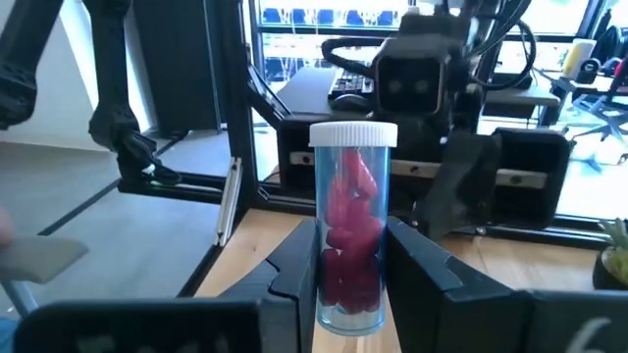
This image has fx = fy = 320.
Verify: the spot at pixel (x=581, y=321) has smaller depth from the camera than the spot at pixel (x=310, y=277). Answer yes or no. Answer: Yes.
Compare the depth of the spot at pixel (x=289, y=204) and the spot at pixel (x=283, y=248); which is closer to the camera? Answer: spot at pixel (x=283, y=248)
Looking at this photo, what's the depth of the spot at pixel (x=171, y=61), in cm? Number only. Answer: 287.0
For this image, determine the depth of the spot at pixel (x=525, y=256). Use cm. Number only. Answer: 50.9
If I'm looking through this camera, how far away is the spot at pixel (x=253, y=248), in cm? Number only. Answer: 52.0
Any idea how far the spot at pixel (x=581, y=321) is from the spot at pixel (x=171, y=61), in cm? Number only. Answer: 332.9
